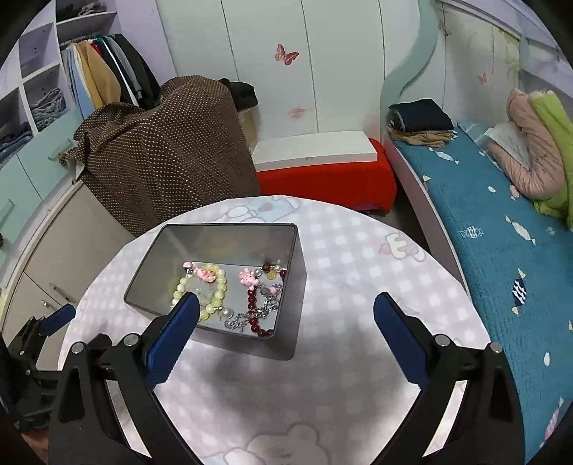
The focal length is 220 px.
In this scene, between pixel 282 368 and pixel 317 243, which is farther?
pixel 317 243

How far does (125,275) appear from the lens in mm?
261

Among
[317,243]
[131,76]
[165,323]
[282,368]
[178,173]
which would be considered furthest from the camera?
[131,76]

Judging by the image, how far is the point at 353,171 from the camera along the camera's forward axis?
97.7 cm

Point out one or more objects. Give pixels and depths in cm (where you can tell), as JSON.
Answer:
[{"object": "brown dotted cloth", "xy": [172, 150], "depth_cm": 51.2}, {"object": "tin", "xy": [297, 308]}, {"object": "pale green bead bracelet", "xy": [218, 290]}, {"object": "red bench", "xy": [322, 178], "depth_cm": 102.3}, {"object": "dark red bead bracelet", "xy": [252, 304]}, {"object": "blue bed", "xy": [501, 232]}]

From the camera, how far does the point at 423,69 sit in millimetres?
778

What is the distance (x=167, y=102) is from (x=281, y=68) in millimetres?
706

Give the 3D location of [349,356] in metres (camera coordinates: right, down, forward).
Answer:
(0.052, 0.101, 0.156)

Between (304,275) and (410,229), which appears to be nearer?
(304,275)

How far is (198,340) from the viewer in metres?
0.179

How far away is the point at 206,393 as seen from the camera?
148 millimetres

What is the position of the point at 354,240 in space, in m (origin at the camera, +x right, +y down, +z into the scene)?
(0.075, 0.008, 0.236)

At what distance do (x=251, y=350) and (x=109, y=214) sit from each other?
3.026 feet

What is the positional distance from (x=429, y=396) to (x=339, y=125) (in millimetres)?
1316

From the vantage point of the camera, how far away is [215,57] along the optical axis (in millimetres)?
861

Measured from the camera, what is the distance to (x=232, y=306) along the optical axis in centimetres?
20.4

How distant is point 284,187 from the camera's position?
107.2 cm

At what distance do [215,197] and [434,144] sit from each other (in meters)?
1.014
